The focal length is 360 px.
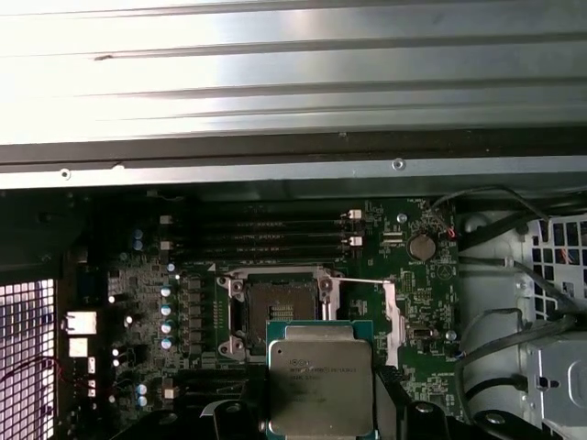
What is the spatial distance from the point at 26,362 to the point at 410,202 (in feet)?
0.938

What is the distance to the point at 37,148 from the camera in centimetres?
15.0

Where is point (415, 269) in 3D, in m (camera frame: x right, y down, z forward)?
(0.098, 0.035, 0.291)

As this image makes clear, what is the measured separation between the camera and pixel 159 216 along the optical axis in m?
0.299

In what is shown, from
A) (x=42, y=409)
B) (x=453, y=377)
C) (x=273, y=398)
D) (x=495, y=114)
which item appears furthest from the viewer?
(x=495, y=114)

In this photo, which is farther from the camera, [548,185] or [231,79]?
[231,79]

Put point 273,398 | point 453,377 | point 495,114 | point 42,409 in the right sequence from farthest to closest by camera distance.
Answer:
point 495,114
point 453,377
point 42,409
point 273,398

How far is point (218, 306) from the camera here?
0.294 metres

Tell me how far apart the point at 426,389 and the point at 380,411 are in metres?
0.186

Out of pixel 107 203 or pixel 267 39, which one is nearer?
pixel 107 203

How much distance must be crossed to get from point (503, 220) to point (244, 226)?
21.3 cm

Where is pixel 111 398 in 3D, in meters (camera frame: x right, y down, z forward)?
(-0.144, 0.137, 0.284)

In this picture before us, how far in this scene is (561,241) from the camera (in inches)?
10.22

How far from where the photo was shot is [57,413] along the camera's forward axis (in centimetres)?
25.8

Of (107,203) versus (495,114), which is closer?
(107,203)

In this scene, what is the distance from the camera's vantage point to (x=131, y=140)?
0.492 feet

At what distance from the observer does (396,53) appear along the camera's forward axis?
0.321 m

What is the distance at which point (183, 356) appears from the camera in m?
0.294

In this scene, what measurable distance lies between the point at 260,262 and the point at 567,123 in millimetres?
293

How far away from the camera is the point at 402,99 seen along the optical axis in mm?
320

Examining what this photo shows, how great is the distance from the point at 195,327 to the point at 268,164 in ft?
0.634

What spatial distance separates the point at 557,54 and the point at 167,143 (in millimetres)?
351

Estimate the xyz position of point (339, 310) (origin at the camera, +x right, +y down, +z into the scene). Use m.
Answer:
(0.037, 0.069, 0.292)
